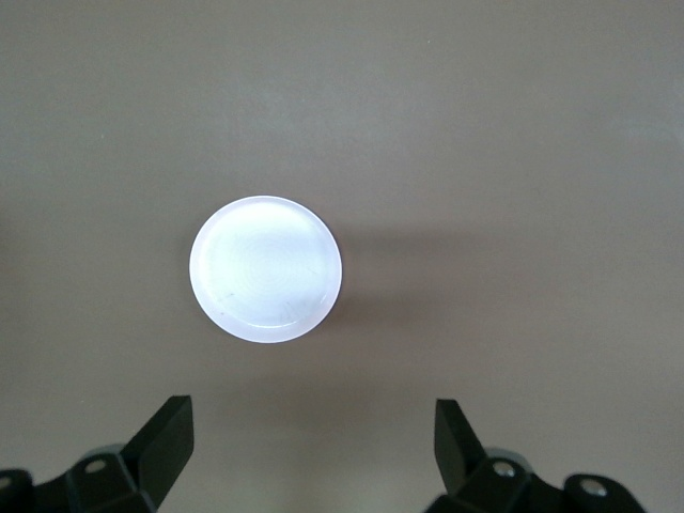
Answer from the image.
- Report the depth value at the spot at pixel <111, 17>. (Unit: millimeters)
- about 461 millimeters
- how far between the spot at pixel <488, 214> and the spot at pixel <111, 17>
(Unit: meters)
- about 0.496 meters
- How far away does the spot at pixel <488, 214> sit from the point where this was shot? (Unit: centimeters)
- about 51.8 centimeters
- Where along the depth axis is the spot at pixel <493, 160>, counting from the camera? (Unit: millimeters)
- about 506 millimeters
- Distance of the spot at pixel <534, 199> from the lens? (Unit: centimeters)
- about 51.7 centimeters
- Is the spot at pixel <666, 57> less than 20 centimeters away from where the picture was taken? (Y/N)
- N
